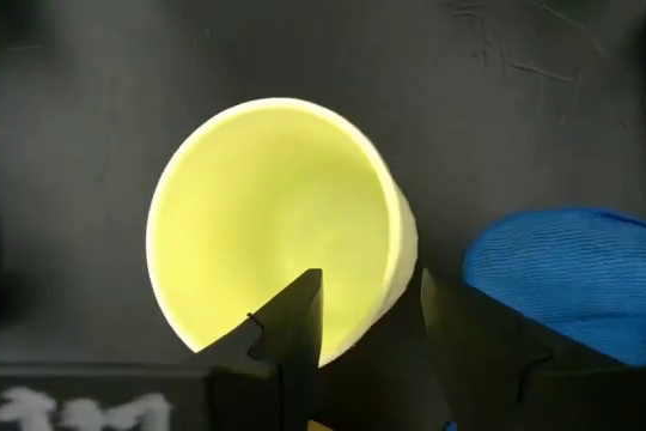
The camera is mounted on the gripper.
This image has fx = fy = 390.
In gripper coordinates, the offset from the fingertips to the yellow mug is 1.4 in to the left, 0.1 in up and 2.5 in forward.
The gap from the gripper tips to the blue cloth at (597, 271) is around 4.2 in.
